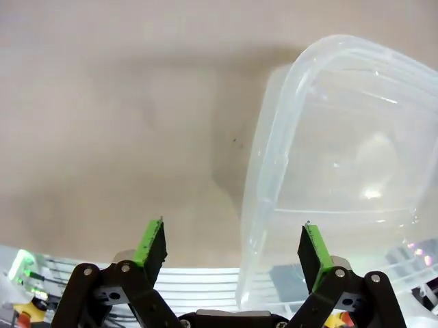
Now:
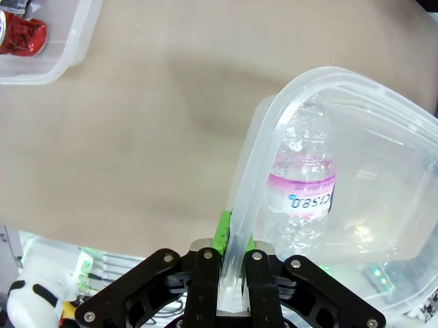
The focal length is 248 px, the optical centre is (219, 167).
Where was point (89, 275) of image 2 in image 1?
[31, 274]
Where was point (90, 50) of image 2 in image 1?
out of view
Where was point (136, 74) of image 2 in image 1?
out of view
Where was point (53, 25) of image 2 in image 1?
out of view
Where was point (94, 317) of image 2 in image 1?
on the gripper
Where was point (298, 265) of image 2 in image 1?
on the gripper
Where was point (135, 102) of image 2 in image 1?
out of view
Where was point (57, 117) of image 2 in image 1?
out of view
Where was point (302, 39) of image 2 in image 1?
out of view
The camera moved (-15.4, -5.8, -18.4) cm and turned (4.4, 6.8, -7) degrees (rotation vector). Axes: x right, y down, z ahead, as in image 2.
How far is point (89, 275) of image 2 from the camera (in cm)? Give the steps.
Same point in image 1: (31, 274)
Lens distortion: too large to triangulate
Estimated depth ~ 50.6 cm
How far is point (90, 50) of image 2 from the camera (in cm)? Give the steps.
Same point in image 1: out of view, so can't triangulate
Estimated depth ~ 26.0 cm
